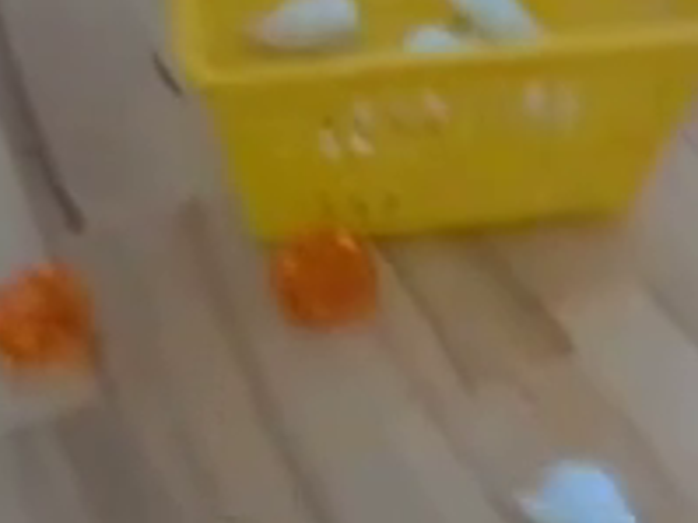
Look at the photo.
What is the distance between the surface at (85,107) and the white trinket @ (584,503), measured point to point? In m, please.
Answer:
Around 0.175 m.
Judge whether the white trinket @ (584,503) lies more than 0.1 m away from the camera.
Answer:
Yes
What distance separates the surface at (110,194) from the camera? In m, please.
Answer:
The depth is 0.281 m.
